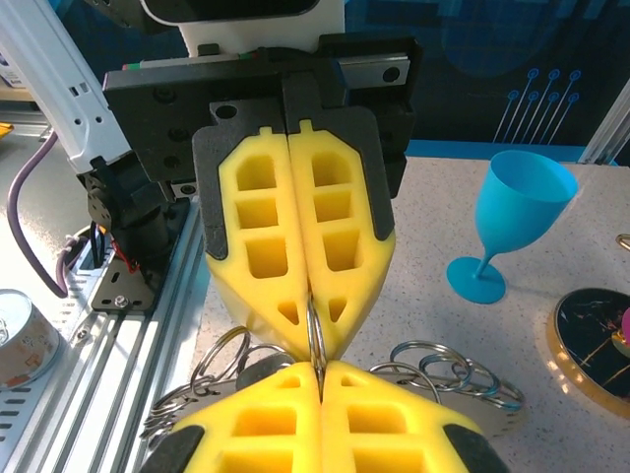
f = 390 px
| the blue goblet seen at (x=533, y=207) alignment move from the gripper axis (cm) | right: 19.8, down: 5.7 |
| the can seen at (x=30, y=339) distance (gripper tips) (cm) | 37.9 |
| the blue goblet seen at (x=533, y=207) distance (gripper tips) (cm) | 33.5 |
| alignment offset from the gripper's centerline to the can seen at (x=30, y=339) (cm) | left: 26.9, down: 16.7 |
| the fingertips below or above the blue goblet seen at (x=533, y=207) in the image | below |
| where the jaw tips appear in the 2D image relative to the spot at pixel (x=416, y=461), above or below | above |
